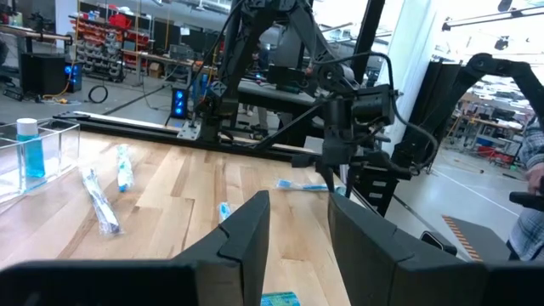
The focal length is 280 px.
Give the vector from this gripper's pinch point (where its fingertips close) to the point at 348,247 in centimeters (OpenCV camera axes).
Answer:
(1.3, 0.9, -2.5)

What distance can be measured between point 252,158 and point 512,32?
14.018 feet

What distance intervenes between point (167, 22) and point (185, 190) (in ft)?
12.976

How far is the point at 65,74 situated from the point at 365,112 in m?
3.882

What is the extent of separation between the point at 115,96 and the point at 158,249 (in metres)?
3.732

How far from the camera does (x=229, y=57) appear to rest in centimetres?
61.3

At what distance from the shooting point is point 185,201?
0.398m

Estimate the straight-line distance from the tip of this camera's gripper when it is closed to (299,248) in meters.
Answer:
0.263

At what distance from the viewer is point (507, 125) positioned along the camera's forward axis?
3.503 m

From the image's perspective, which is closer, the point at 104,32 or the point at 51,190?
the point at 51,190

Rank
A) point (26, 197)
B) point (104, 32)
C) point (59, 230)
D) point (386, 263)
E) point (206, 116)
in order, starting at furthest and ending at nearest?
point (104, 32) > point (206, 116) > point (26, 197) > point (59, 230) > point (386, 263)

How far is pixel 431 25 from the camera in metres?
2.784

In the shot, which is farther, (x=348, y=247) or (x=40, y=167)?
(x=40, y=167)

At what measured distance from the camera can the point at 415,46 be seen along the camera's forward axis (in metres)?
2.891

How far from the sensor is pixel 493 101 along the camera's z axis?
3.519m

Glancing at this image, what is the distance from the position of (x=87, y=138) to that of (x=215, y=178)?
26.8 cm

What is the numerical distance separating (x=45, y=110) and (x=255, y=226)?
11.085 ft

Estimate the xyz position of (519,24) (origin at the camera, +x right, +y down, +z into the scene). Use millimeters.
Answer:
(2929, -1570, 3260)

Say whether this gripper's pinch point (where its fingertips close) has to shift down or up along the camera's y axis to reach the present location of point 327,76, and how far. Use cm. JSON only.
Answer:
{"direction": "up", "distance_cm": 16.1}

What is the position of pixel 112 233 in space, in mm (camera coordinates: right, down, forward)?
(-185, 89, 313)

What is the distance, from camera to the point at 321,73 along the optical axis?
0.490 metres

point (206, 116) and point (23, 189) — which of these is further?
point (206, 116)

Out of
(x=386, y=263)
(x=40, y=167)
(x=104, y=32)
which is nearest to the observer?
(x=386, y=263)

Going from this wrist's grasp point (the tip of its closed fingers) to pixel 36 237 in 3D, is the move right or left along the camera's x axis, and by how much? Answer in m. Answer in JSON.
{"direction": "left", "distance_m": 0.260}

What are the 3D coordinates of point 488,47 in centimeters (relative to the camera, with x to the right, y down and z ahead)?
(272.1, -138.2, 346.4)

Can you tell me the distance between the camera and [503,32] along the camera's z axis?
11.003 ft

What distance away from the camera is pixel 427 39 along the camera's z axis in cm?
282.9
